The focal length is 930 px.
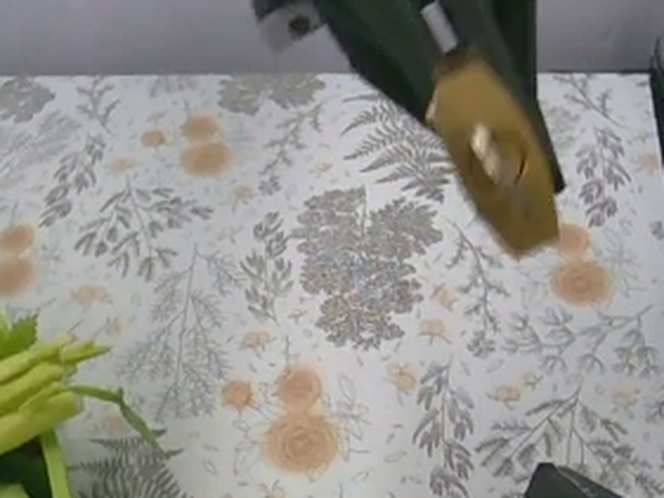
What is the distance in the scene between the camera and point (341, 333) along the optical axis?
24.05 inches

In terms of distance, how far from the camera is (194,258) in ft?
2.192

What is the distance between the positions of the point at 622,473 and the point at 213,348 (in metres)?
0.264

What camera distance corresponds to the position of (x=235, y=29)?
2.745 feet

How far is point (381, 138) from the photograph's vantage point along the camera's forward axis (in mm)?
749

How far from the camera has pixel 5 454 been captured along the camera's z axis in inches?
18.29

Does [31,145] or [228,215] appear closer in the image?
[228,215]

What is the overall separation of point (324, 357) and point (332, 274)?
2.85 inches

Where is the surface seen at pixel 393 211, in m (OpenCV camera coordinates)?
(0.044, -0.026, 0.690)

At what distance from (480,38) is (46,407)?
0.337 meters

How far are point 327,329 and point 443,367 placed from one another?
81mm

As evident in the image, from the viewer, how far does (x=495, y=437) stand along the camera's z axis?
0.548m

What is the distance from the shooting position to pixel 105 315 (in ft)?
2.084

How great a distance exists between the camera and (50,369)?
0.473 m

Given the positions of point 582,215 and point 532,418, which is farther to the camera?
point 582,215

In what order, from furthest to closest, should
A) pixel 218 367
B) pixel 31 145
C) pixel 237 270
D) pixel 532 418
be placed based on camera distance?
pixel 31 145 → pixel 237 270 → pixel 218 367 → pixel 532 418

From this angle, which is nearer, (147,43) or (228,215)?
(228,215)

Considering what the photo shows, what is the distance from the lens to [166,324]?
24.61 inches

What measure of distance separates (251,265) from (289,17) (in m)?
0.415

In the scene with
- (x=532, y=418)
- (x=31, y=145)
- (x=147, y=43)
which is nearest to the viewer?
(x=532, y=418)

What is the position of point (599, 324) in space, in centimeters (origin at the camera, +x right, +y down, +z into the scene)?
(17.0, 5.0, 60.5)

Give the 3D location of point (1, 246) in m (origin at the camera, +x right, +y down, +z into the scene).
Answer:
(-0.250, -0.002, 0.690)

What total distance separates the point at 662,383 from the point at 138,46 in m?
0.541
